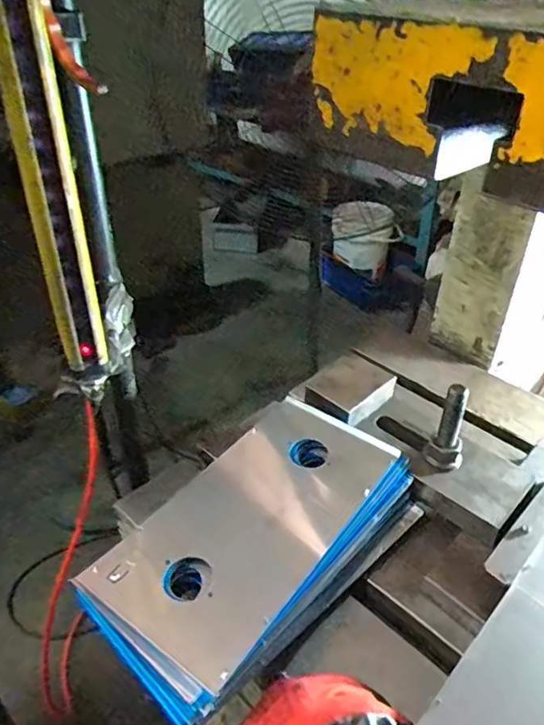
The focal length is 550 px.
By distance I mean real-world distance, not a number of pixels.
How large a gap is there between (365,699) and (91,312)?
38.0 centimetres

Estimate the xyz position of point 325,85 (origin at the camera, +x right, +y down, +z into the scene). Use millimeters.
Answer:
(26, -136, 268)

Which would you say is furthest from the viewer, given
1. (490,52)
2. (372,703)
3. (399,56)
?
(372,703)

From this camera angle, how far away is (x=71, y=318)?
1.653 feet

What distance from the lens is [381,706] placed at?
0.390 meters

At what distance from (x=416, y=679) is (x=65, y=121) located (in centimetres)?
51.8

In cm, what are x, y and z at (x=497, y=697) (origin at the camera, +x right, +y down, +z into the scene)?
(15.9, 23.6, 38.5)

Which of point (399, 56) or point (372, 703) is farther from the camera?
point (372, 703)

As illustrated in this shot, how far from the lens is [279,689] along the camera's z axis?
1.348 ft

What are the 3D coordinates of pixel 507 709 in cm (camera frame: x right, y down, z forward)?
(16.4, 24.1, 38.0)

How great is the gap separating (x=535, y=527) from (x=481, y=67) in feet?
1.413

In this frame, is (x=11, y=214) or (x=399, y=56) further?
(x=11, y=214)

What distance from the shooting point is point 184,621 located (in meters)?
0.641

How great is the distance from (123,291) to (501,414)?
491 mm

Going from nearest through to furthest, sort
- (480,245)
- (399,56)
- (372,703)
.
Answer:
(399,56), (372,703), (480,245)

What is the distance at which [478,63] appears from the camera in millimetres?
211

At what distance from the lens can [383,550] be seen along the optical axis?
1.745 ft

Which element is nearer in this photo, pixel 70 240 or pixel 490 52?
pixel 490 52

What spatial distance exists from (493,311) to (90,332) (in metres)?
0.539

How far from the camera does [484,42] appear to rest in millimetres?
206

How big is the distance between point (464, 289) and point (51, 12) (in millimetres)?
598

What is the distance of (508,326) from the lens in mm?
781

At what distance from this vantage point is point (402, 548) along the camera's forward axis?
1.766 feet
